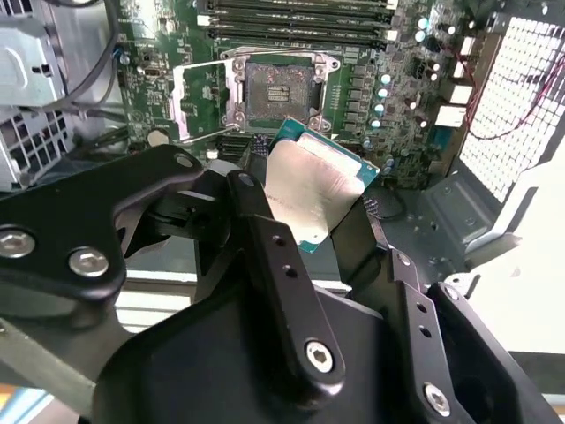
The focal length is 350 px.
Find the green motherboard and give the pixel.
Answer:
[354, 97]

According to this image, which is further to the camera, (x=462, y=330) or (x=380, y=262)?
(x=380, y=262)

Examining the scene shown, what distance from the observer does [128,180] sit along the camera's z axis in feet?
0.277

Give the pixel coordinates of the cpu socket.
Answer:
(276, 91)

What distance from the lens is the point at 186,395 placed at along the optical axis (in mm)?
53

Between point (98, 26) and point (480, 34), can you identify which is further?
point (98, 26)

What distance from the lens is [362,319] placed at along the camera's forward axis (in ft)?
0.287

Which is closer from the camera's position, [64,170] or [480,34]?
[480,34]

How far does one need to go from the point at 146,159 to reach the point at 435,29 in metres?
0.283

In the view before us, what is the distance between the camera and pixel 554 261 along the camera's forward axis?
0.249 metres

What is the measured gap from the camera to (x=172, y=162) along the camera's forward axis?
9.9cm

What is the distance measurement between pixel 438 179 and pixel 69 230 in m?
0.347

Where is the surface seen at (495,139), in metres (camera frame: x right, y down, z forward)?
(0.159, -0.053, 0.257)

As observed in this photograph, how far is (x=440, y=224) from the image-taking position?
0.927 ft

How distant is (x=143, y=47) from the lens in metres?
0.294

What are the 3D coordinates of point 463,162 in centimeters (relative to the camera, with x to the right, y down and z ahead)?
(15.8, -4.1, 30.2)

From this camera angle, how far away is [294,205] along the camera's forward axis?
151 mm

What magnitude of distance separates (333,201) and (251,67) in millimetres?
197
